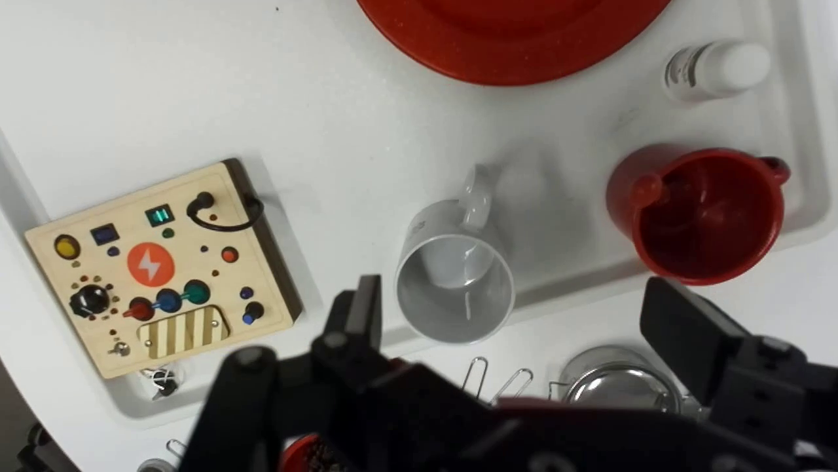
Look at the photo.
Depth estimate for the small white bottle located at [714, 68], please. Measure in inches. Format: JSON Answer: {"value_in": 11.7}
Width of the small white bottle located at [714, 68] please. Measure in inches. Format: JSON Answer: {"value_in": 1.4}
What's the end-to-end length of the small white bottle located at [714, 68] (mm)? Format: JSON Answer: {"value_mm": 74}
